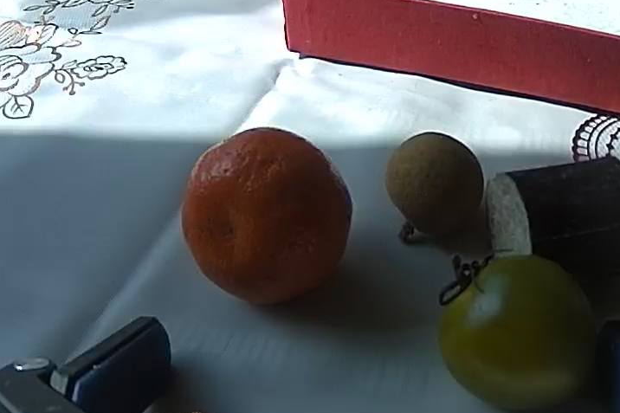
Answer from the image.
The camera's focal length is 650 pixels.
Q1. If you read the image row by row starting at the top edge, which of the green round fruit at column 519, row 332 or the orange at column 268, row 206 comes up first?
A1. The orange.

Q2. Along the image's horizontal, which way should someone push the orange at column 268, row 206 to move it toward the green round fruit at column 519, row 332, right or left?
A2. Right.

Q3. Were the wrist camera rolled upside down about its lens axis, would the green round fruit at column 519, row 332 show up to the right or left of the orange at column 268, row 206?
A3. Left.

